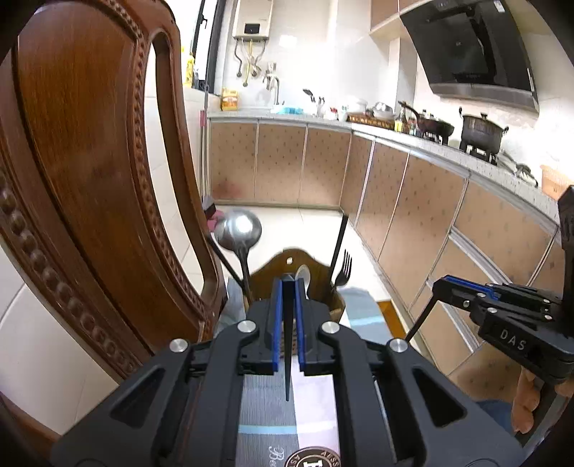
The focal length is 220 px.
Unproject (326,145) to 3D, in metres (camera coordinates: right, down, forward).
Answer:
(0.310, -0.651, 1.640)

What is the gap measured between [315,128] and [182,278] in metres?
1.59

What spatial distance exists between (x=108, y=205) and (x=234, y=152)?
1.60m

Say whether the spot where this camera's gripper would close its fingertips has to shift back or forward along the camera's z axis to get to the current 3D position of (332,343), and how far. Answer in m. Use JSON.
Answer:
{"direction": "back", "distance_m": 0.062}

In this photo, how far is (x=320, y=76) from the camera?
1716mm

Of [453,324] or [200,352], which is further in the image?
[453,324]

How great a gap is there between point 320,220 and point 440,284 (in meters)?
1.62

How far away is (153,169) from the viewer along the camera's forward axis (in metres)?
0.74

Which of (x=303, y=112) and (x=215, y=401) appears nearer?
(x=215, y=401)

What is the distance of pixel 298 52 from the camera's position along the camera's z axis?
1.59m

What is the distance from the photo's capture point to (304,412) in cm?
24.8

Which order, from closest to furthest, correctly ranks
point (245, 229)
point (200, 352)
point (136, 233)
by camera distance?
1. point (200, 352)
2. point (136, 233)
3. point (245, 229)

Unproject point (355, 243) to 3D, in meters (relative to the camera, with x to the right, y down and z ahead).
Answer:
(0.477, 0.104, 1.490)

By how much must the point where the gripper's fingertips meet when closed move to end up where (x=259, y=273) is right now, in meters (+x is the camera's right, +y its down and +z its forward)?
(-0.039, 0.028, 0.173)

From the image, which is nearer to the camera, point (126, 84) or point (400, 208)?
point (126, 84)

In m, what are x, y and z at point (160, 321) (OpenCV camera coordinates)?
(-0.135, 0.099, 0.192)

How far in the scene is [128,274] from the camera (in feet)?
0.51

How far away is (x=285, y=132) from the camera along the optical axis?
5.133ft

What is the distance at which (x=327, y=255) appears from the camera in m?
1.35

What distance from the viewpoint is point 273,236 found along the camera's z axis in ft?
4.84

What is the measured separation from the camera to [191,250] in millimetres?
1240

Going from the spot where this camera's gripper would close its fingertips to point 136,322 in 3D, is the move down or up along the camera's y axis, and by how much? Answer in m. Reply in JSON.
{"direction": "down", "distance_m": 0.051}

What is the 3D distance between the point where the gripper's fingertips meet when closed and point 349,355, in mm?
74

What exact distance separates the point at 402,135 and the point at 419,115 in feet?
1.16

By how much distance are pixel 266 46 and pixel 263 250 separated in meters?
1.85

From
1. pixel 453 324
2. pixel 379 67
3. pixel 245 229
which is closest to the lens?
pixel 245 229

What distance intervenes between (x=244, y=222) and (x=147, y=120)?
68.6 cm
